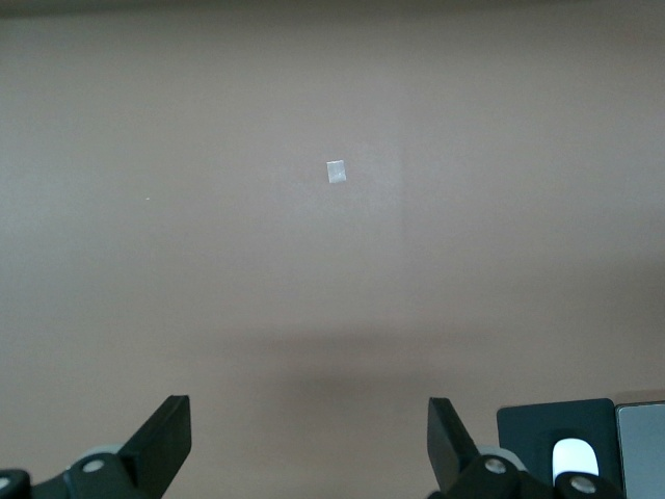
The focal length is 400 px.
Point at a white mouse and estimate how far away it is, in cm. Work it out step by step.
Location: (574, 454)
Endpoints: (552, 461), (594, 455)
Apparent size = √((594 - 552)² + (461 - 455)²) = 42 px
Physical size ≈ 5.6 cm
Distance from the camera = focal length · physical size / apparent size = 400 · 5.6 / 42 = 53.3 cm
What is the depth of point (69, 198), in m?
0.597
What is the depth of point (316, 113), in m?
0.571
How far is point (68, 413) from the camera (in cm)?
60.6
